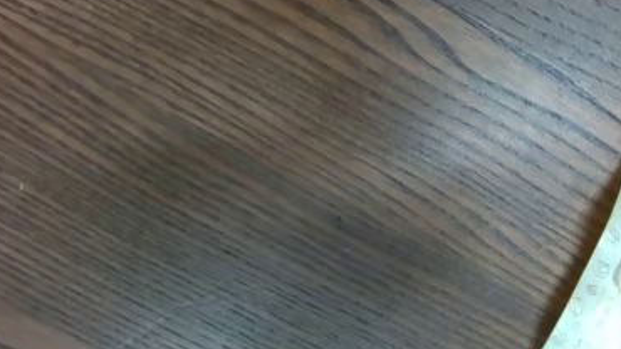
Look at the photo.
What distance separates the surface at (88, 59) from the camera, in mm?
190 mm
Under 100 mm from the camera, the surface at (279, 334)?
No
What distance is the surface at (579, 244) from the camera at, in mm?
178 mm
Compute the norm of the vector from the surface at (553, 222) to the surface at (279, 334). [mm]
105 mm
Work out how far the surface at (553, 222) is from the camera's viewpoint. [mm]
178 mm
